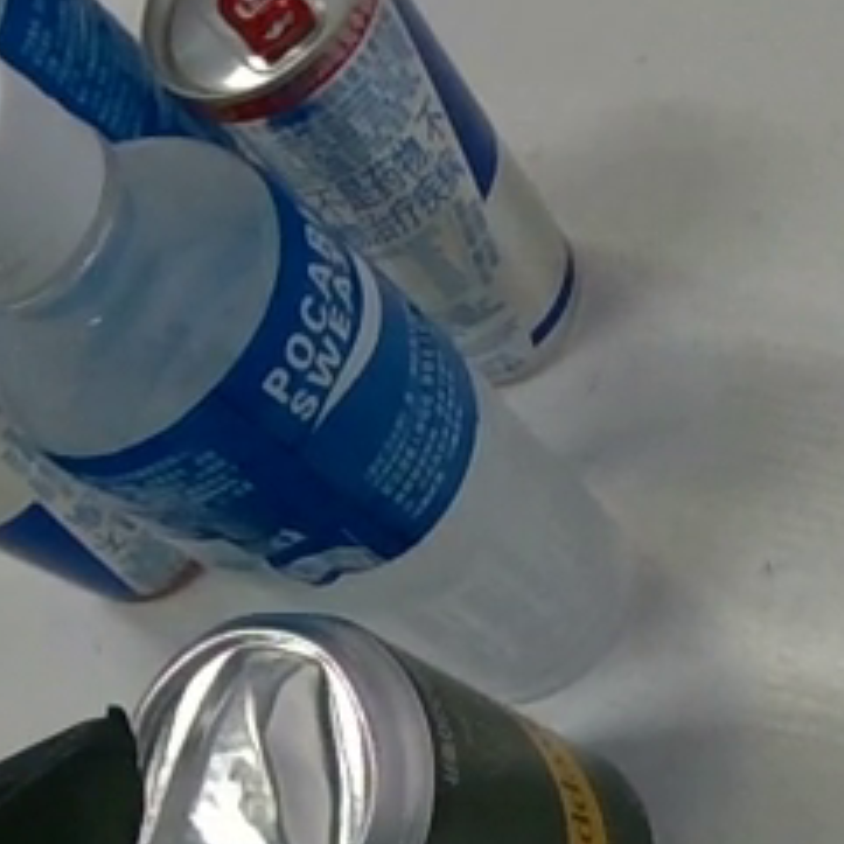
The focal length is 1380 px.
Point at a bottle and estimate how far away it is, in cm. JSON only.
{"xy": [190, 348], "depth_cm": 20.8}
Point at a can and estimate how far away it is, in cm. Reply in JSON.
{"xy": [285, 26], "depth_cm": 27.2}
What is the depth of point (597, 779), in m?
0.296
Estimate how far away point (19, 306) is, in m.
0.197
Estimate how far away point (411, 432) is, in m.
0.248
